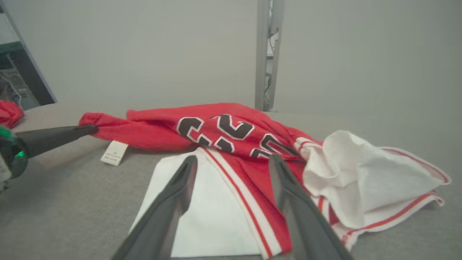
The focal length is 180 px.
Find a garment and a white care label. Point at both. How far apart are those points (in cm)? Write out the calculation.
Garment: pixel (247, 141), depth ≈ 22.3 cm
White care label: pixel (111, 158), depth ≈ 23.7 cm
Gap in the image plane ≈ 18.2 cm
Depth gap = 23.7 - 22.3 = 1.4 cm
Distance = sqrt(gap in the image plane^2 + depth gap^2) = sqrt(18.2^2 + 1.4^2) = 18.3 cm
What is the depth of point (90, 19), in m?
0.577
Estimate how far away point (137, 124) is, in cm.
24.5
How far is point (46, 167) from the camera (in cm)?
23.9
